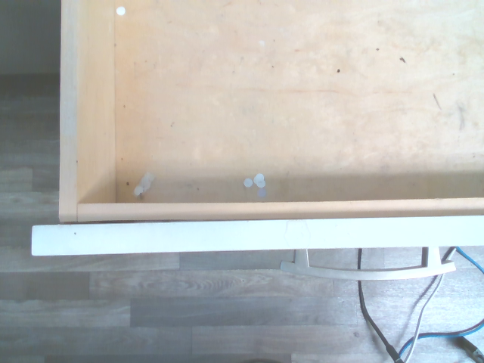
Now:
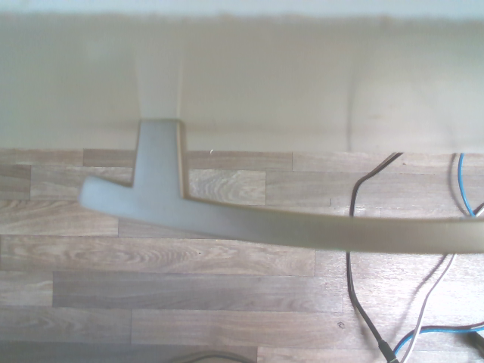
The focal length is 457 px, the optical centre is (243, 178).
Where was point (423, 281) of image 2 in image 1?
[419, 298]
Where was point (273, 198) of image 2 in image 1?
hidden
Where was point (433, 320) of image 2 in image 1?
[429, 328]
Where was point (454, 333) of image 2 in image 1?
[446, 338]
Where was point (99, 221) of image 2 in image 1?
[165, 258]
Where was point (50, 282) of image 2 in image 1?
[128, 307]
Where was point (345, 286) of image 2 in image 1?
[358, 303]
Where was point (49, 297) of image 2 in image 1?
[127, 319]
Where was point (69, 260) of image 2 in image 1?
[143, 289]
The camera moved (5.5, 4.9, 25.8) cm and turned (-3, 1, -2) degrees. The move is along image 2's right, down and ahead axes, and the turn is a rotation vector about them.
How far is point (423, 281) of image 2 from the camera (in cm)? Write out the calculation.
In image 1: (419, 298)
Lens distortion: small
Without the rotation = (419, 298) rotated by (3, -1, 2) degrees = (404, 278)
Shift in x = 404 - 423 = -19 px
Pixels from centre = 404 - 243 = 161 px
Depth = (focal length · move right - pixels from centre · move ahead) / shift = (457 · 5.5 - 161 · 25.8) / (-19) = (2513.5 - 4153.8) / (-19) = -1640.3 / (-19) = 86.3 cm
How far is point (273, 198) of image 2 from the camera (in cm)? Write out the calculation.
In image 1: hidden, so can't triangulate
Estimated depth ≈ 86.0 cm
